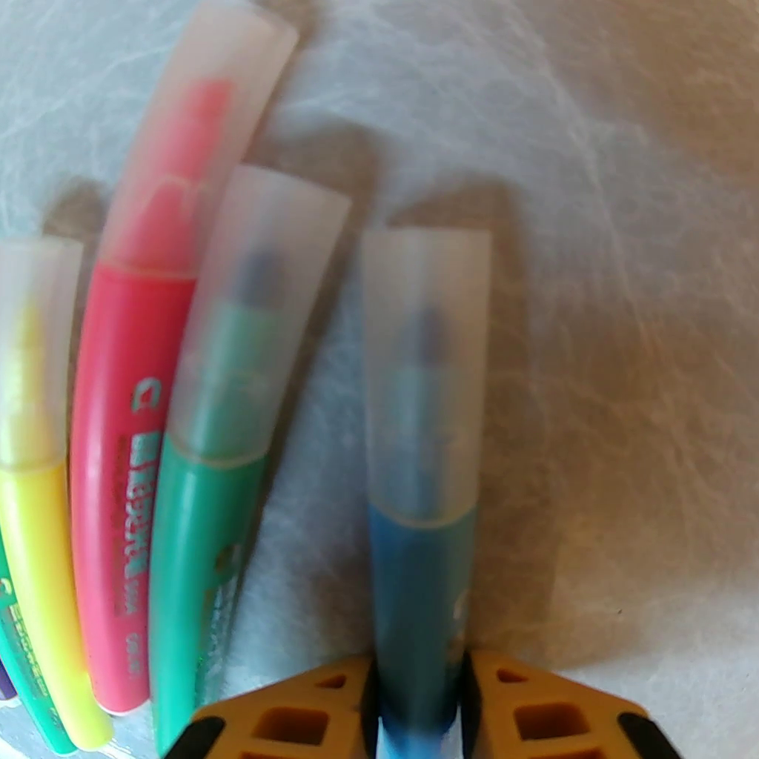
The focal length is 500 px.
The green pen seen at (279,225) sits 2.2 inches from the camera.
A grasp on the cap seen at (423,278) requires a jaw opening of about 0.6 inches.
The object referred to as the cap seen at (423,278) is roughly 1.5 inches long.
